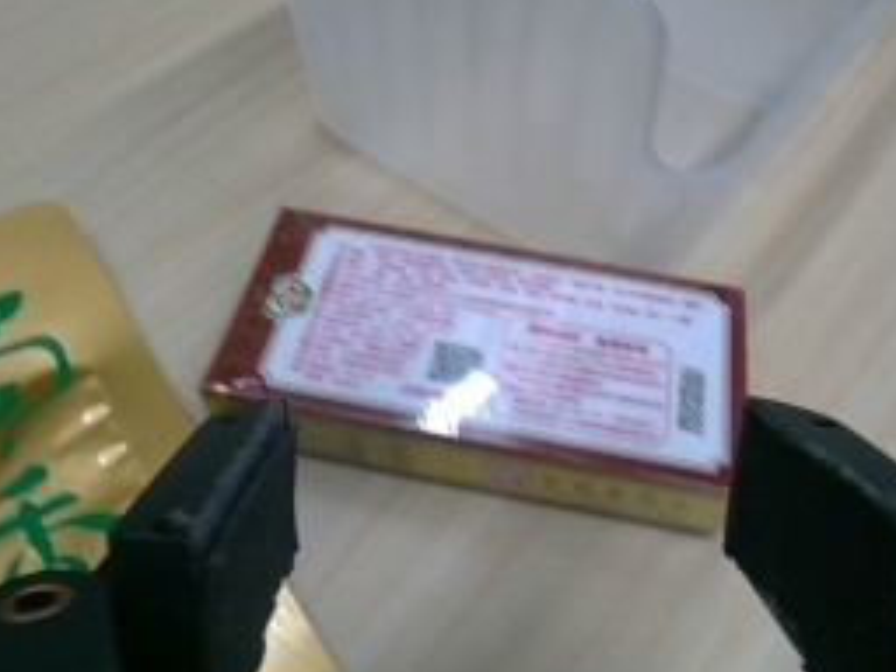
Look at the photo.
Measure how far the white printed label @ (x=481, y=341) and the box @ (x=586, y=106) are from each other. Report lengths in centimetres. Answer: 5.6 centimetres
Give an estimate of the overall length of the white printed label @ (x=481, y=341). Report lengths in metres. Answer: 0.103 metres
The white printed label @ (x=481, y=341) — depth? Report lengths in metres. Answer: 0.177 metres
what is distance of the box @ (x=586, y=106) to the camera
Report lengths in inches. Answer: 6.4 inches
